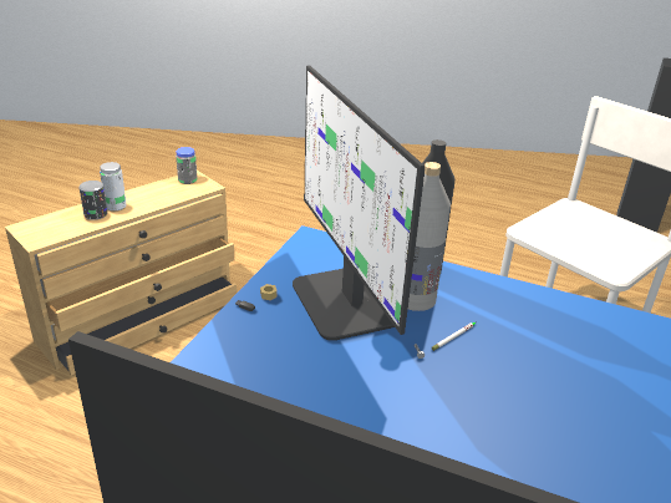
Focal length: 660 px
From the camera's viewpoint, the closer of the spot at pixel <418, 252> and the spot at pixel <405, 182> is the spot at pixel <405, 182>.
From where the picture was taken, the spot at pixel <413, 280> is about 1.33 meters away.
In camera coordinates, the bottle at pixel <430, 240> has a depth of 1.28 meters.
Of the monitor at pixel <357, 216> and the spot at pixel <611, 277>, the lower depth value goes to the monitor at pixel <357, 216>.
